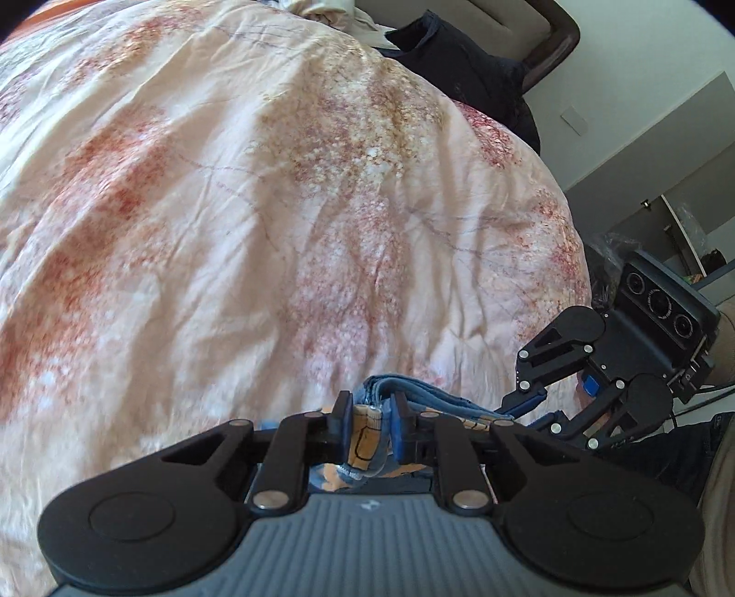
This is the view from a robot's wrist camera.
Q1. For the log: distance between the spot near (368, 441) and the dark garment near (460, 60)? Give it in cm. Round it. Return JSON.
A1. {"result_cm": 62}

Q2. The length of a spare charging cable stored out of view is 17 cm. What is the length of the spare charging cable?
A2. The spare charging cable is stated to be 17 cm long.

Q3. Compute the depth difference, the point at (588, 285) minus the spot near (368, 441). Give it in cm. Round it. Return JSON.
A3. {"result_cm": 28}

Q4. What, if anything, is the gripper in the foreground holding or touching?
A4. The gripper's jaws are grasping a piece of patterned fabric.

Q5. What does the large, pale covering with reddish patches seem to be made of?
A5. It seems to be made of soft, woven cloth.

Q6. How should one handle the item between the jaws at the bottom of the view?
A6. It should be gripped firmly but gently and lifted slowly so that it does not slip or snag.

